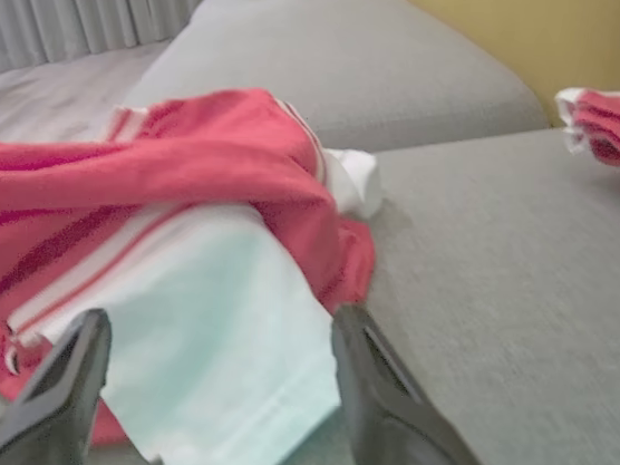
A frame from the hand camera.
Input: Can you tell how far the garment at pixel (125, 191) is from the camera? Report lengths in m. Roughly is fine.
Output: 0.19m
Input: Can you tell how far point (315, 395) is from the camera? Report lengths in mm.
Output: 181mm
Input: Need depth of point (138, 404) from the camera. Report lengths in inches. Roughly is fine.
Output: 7in
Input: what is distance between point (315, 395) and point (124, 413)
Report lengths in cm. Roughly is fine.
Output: 7cm
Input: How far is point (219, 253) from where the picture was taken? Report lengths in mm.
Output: 198mm
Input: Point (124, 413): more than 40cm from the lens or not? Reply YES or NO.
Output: NO
